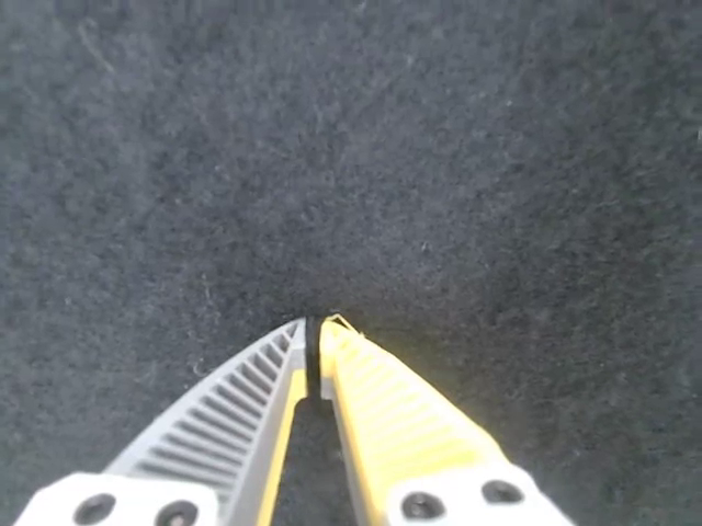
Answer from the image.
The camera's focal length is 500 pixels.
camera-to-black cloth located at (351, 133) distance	9.4 cm
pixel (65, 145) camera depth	9.4 cm
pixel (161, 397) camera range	12.0 cm
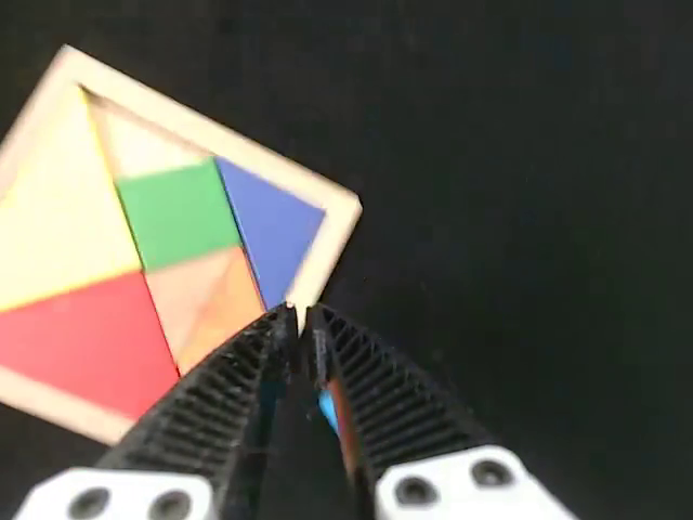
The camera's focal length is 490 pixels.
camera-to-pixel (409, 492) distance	7.7 cm
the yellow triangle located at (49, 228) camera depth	17.3 cm
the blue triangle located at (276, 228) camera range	19.2 cm
